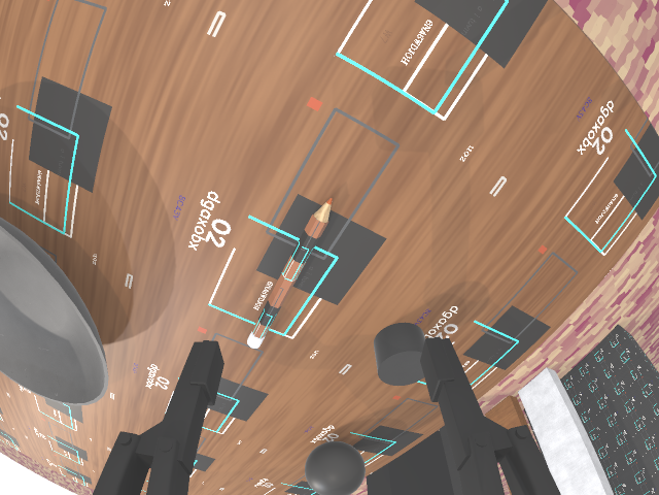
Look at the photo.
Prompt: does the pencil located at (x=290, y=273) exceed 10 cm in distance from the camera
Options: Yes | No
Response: Yes

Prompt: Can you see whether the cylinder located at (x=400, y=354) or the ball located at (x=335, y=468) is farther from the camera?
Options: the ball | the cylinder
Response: the ball

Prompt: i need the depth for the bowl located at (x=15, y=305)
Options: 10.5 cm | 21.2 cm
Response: 21.2 cm

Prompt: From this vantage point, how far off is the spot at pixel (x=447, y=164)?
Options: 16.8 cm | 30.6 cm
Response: 16.8 cm

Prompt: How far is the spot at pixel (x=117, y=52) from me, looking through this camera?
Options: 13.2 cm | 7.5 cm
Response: 13.2 cm

